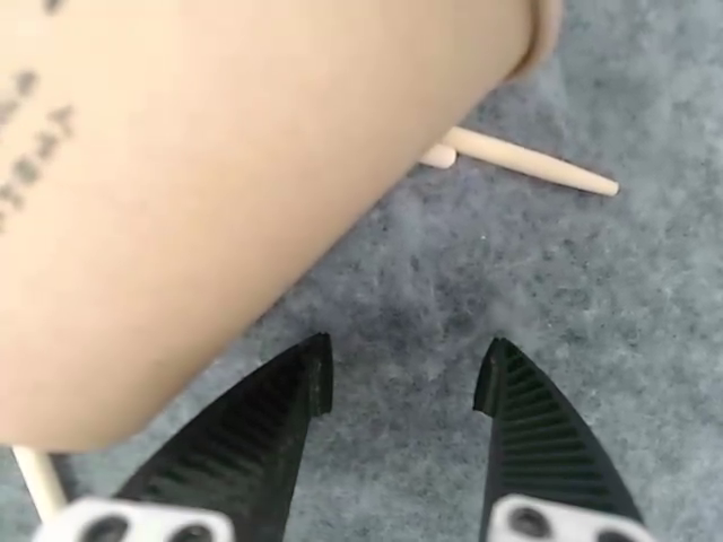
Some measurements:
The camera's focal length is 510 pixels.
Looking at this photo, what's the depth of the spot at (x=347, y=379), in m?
0.135 m.
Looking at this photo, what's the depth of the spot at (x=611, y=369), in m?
0.146 m.
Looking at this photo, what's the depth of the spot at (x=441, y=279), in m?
0.136 m.
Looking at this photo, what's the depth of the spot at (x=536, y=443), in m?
0.093 m.
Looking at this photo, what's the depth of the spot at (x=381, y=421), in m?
0.137 m.
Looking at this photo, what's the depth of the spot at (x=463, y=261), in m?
0.136 m.
